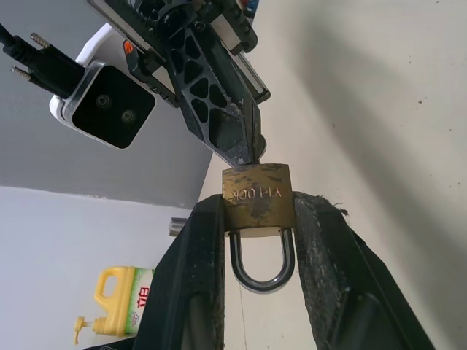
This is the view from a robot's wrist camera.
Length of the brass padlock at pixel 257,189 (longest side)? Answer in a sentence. The maximum extent of the brass padlock at pixel 257,189 is roughly 2 inches.
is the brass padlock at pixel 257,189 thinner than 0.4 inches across nope
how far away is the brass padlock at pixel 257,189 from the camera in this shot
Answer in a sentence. The estimated depth of the brass padlock at pixel 257,189 from the camera is 4 inches.
